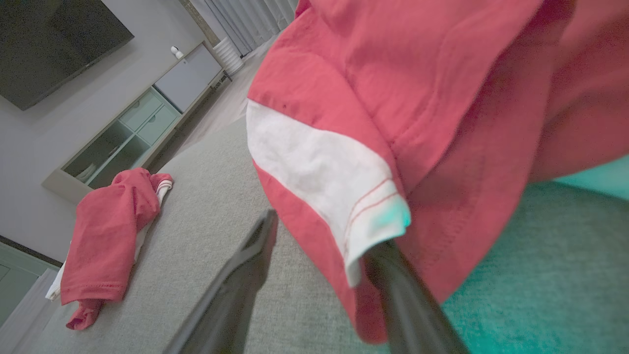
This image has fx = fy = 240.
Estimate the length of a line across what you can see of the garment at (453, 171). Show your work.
Real size ≈ 14.9 cm
Edges: (257, 171), (576, 171)
Apparent size = 576 − 257 = 319 px
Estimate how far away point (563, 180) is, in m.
0.083
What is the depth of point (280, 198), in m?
0.144
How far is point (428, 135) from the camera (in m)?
0.086
